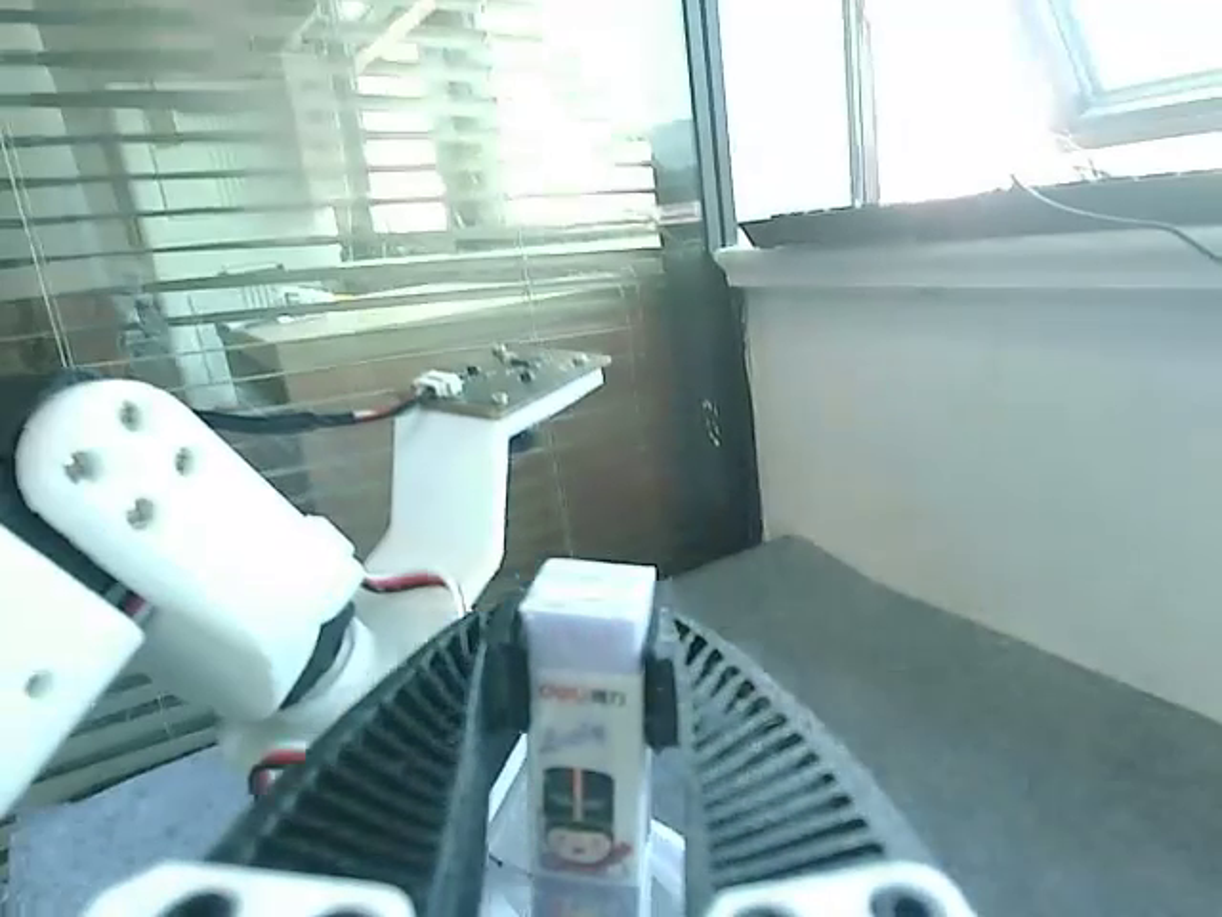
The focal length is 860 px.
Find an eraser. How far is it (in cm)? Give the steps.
Pixel: (583, 747)
Edge pixels: (529, 737), (645, 739)
Span in pixels = sqrt((645 - 529)^2 + (739 - 737)^2) = 116 px
Actual span ≈ 1.6 cm
Distance from the camera = focal length * actual span / span in pixels = 860 * 1.6 / 116 = 11.9 cm
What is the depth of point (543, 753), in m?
0.122
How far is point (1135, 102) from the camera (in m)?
0.890
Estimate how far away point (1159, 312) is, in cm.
45.8
